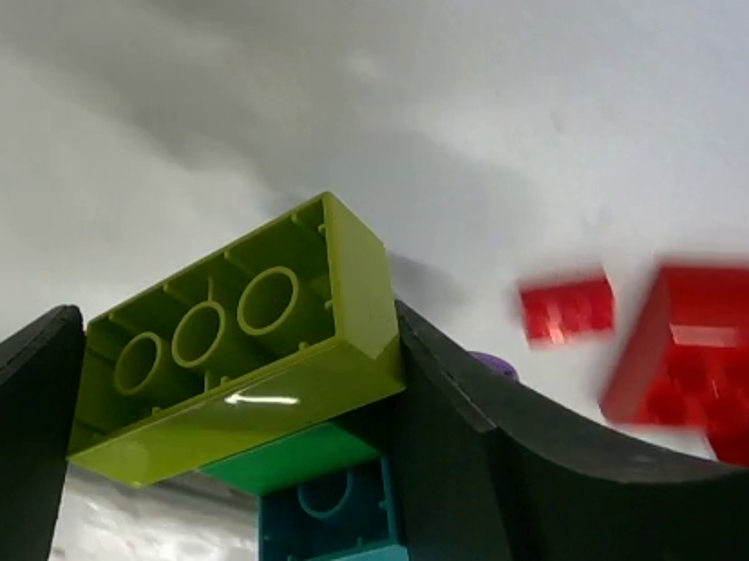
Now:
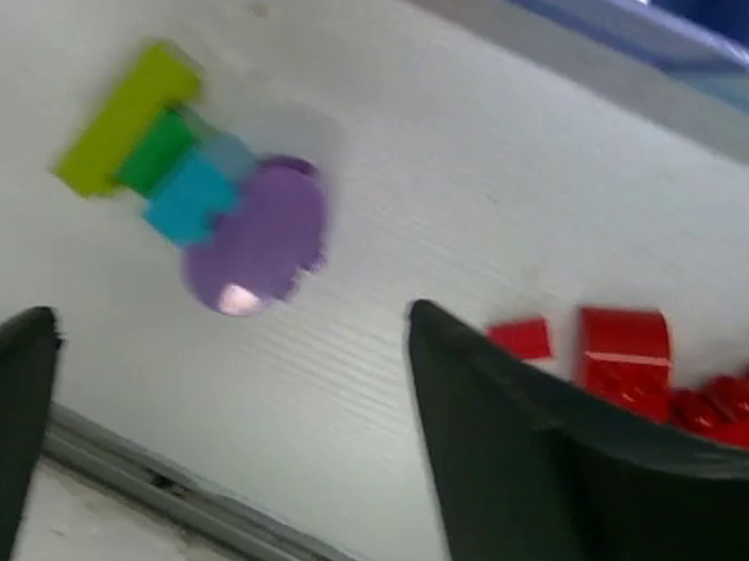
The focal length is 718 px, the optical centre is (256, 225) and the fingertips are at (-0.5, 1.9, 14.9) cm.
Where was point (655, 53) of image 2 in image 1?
out of view
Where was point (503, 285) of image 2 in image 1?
[553, 231]
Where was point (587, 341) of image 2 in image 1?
[666, 310]
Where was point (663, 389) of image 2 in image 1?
out of view
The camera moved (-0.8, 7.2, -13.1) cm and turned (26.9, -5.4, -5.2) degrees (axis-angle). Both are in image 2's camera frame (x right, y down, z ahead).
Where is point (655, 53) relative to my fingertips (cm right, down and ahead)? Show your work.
Match in image 1: out of view, so can't triangulate
Estimated depth ≈ 24.4 cm
Right of the camera ≈ 13.7 cm
Down from the camera ≈ -5.9 cm
From the fingertips = (right, down, depth) - fingertips = (13.7, -5.9, 24.4) - (-0.5, 1.9, 14.9) = (14.2, -7.8, 9.5) cm
Would closing now pinch that exact spot? no
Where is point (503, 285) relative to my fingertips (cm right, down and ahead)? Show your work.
Match in image 1: (553, 231)
Lens distortion: small
With the camera's turn undone = (553, 231) rotated by (-26.9, 5.4, 5.2) degrees = (666, 645)
Shift in y = 645 - 285 = 360 px
Pixels from centre = 645 - 225 = 420 px
Depth = (focal length * move down - pixels from centre * move ahead) / shift = (718 * 7.2 - 420 * (-13.1)) / 360 = (5169.6 - (-5502)) / 360 = 10671.6 / 360 = 29.6 cm
Right of the camera = (x - centre x) * depth / focal length = (503 - 256) * 29.6 / 718 = 10.2 cm
Down from the camera = (y - centre y) * depth / focal length = (285 - 225) * 29.6 / 718 = 2.5 cm
From the fingertips = (right, down, depth) - fingertips = (10.2, 2.5, 29.6) - (-0.5, 1.9, 14.9) = (10.7, 0.6, 14.7) cm
Would closing now pinch that exact spot? no
